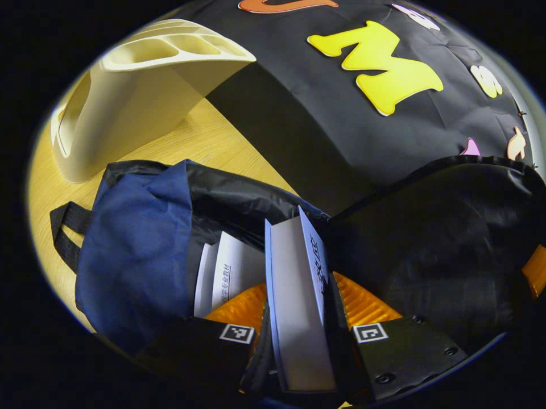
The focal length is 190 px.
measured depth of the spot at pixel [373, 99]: 32.6 centimetres
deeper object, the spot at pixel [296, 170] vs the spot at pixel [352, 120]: the spot at pixel [296, 170]
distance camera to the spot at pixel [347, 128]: 38.2 centimetres
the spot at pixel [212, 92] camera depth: 37.5 centimetres
